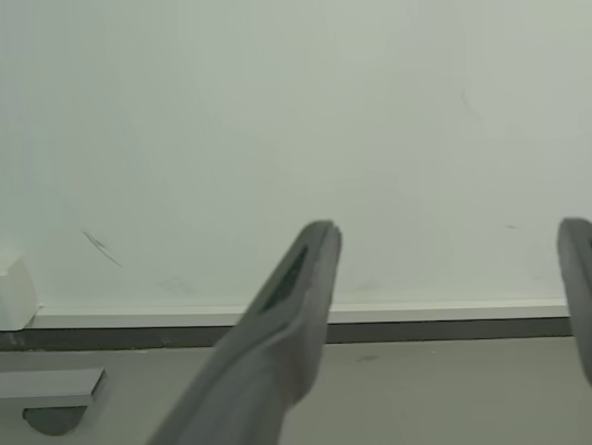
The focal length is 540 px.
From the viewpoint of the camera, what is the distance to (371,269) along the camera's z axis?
762 mm

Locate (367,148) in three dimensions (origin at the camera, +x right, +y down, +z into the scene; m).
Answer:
(0.088, -0.092, 0.669)

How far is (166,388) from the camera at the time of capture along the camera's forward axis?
803 mm

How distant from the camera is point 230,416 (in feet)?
0.245

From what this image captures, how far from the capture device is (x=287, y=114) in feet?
2.173

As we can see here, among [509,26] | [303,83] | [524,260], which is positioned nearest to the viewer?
[509,26]

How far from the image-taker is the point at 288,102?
0.655 meters

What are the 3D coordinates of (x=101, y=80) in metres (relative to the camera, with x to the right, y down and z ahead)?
(-0.215, -0.163, 0.677)

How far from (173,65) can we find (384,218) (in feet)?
1.021

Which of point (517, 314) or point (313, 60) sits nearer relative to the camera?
point (313, 60)

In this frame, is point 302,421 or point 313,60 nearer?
point 313,60

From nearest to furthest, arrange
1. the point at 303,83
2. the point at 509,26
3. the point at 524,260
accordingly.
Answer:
the point at 509,26, the point at 303,83, the point at 524,260

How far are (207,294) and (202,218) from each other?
12.3 cm

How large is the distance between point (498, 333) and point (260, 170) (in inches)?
16.75

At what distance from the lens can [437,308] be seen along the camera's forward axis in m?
0.774

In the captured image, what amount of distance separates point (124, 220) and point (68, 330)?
0.200 metres

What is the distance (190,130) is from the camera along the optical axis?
0.692m

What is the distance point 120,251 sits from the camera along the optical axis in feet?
2.613

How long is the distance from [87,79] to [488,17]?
460 mm

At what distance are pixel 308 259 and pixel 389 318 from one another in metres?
0.714

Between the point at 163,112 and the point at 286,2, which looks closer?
the point at 286,2

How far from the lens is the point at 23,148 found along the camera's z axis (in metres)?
0.737

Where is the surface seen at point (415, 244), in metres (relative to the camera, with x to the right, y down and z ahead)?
(0.163, 0.030, 0.729)
